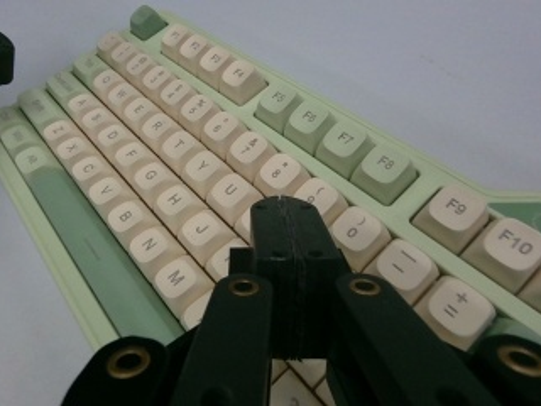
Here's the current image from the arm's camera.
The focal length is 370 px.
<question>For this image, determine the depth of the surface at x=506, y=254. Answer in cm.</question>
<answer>about 11.4 cm</answer>
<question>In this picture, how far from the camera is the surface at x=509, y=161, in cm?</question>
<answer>about 17.8 cm</answer>
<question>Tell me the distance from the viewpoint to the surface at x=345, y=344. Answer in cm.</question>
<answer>about 6.8 cm</answer>
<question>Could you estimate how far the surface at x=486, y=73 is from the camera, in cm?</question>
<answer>about 21.3 cm</answer>
